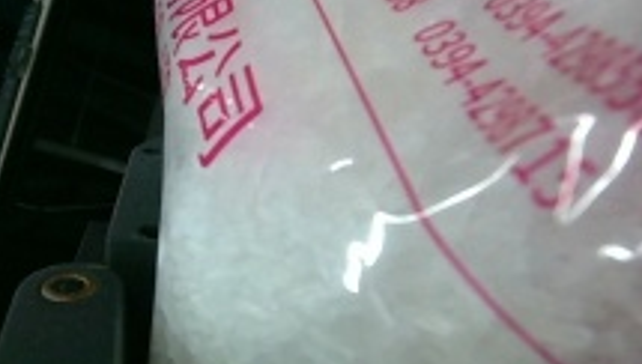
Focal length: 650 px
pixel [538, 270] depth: 7 cm.
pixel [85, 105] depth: 163 cm.
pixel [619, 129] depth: 7 cm.
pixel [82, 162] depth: 158 cm.
